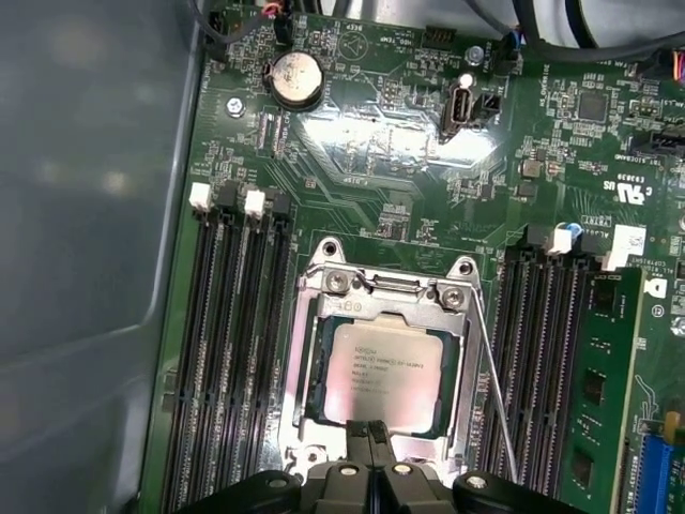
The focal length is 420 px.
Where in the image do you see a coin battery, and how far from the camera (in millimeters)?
(294, 78), 168 millimeters

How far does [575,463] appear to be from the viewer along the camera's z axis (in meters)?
0.159

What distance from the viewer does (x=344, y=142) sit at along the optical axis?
17.4cm

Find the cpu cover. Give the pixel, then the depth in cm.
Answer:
[407, 305], 16.5 cm

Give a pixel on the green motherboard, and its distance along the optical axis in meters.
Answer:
(364, 160), 0.174 meters

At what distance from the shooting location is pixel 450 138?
0.572ft

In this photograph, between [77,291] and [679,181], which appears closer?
[77,291]

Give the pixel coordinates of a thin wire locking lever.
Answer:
[500,408]

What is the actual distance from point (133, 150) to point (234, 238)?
48mm

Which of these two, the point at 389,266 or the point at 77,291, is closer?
the point at 77,291

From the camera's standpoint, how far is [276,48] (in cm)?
17.4

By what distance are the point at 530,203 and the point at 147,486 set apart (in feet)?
0.634

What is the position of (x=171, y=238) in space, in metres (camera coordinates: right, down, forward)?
(-0.068, -0.009, 0.169)

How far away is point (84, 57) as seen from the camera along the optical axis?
0.107 meters

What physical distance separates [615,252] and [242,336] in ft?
0.474

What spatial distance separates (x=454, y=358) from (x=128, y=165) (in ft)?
0.451

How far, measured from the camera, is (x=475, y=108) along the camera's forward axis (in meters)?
0.170

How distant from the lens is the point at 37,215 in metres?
0.098

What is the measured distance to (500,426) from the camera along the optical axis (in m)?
0.170

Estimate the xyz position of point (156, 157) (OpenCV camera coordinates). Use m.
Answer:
(-0.068, -0.038, 0.153)

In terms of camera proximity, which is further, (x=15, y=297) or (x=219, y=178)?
(x=219, y=178)
